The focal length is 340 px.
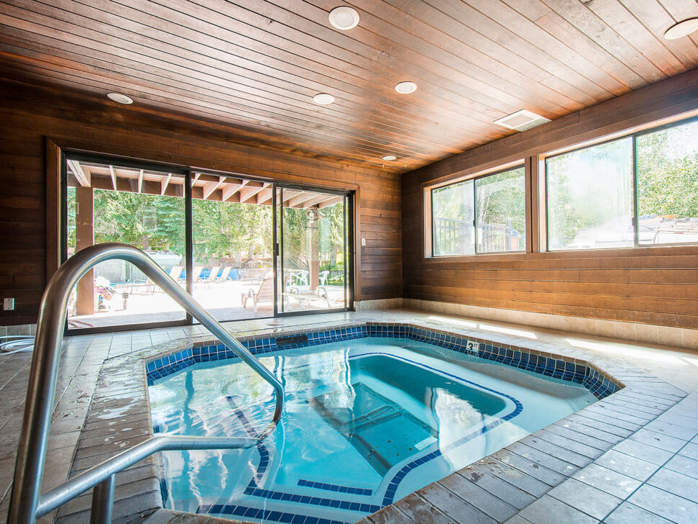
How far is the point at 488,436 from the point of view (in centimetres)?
203

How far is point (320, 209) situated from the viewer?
5.43 m

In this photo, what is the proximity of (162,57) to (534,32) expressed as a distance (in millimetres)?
2853

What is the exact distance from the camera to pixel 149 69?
2.82m

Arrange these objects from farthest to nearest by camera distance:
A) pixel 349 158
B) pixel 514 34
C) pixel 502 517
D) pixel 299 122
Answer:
pixel 349 158 > pixel 299 122 > pixel 514 34 > pixel 502 517

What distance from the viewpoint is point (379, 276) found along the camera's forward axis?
19.2 ft

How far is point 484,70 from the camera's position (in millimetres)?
2920

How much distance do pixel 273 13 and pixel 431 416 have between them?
2943 millimetres

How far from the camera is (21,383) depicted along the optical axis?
2.24 meters

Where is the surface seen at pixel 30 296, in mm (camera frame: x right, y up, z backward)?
(-3261, -349, -3400)

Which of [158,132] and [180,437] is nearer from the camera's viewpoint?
[180,437]

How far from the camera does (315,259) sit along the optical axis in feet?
17.6

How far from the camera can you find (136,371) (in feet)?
8.05

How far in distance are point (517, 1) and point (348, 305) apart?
4370 millimetres

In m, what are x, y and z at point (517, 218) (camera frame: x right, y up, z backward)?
(2.20, 0.57, -4.40)

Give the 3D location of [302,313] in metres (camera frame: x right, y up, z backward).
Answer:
(-0.71, -0.78, -5.09)

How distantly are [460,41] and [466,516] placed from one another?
9.53ft

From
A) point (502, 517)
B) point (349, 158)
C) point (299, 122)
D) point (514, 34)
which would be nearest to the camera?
point (502, 517)

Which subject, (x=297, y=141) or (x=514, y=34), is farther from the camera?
(x=297, y=141)

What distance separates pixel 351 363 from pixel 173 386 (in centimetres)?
165

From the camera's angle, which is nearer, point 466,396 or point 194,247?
point 466,396

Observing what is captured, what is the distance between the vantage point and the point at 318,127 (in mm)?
4039

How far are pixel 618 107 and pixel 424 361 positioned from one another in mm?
3239
